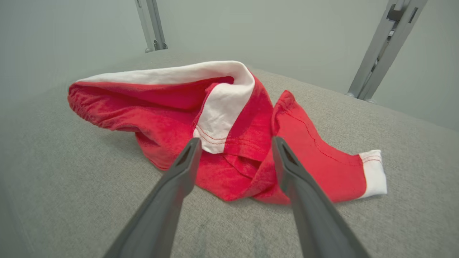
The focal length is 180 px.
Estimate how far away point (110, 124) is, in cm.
19.0
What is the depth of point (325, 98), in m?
0.328
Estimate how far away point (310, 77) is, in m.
0.640
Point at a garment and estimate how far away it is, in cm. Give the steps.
Position in the image: (233, 133)
Opposite edges: (200, 187), (261, 83)
Span in the image = sqrt((261 - 200)^2 + (187 - 83)^2) = 121 px
Real span: about 12.5 cm
Depth = focal length * real span / span in the image = 180 * 12.5 / 121 = 18.6 cm
